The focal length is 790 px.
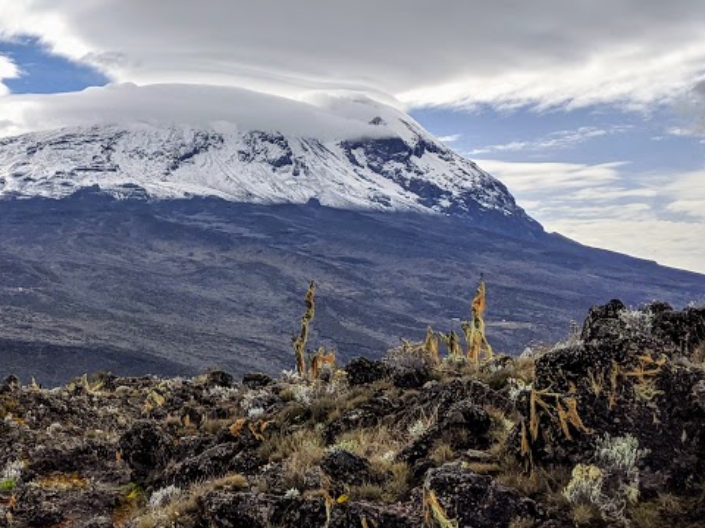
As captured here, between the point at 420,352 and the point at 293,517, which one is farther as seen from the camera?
the point at 420,352

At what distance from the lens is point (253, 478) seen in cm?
1212

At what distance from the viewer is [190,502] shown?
37.2 feet

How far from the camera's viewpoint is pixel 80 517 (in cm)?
1232

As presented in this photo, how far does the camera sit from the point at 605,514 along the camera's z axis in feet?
29.7

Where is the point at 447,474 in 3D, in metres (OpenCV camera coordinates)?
(1.07, 2.57, 9.96)

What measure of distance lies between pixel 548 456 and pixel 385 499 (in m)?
2.10

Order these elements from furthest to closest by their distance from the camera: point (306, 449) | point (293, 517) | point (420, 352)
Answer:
1. point (420, 352)
2. point (306, 449)
3. point (293, 517)

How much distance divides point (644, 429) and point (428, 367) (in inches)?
265

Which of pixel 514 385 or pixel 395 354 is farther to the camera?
pixel 395 354

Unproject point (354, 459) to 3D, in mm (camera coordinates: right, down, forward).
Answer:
(-40, 2769, 11320)

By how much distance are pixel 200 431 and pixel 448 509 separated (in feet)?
22.7

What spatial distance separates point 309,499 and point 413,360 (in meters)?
7.15

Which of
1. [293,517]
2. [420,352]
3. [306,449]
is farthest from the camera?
[420,352]

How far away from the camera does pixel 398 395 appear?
14580 mm

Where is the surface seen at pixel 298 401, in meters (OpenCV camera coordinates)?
(-1.13, 2.70, 15.53)

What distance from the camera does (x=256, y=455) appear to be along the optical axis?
43.0 feet

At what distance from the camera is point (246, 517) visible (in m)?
10.7

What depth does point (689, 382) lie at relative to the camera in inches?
385

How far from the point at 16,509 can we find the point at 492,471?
293 inches

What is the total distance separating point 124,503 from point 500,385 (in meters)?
6.41

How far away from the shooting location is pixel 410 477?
11.0 meters

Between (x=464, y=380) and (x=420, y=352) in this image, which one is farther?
(x=420, y=352)
